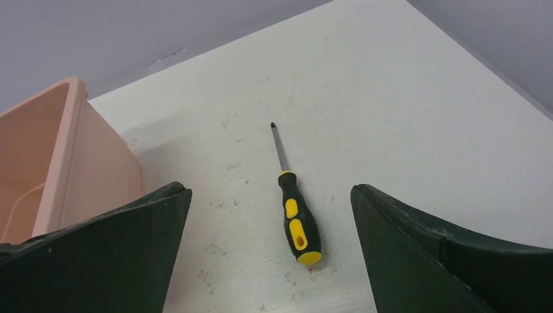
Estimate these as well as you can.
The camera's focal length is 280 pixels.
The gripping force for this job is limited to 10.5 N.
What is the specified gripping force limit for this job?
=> The gripping force limit is 10.5 N.
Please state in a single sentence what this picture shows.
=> The picture shows a black and yellow screwdriver on a pale tabletop, with two dark gripper fingers in the foreground and part of a pinkish container at the left.
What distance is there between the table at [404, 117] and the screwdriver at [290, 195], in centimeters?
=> The distance is about 15.7 cm.
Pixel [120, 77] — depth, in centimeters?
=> Maybe 61.8 cm.
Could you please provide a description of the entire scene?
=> A screwdriver with a black and yellow handle lies on a pale, slightly marked tabletop, between two dark gripper fingers that enter from the lower edge of the view. Part of a pinkish, open container is visible on the left, and a plain grey surface appears beyond the edges of the table.
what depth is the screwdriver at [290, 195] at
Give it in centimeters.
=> Roughly 26.5 cm from the viewpoint.
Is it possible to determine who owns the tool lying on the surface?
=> No, the owner cannot be determined from the photo.
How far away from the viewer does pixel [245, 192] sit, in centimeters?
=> I'd estimate 30.8 cm.
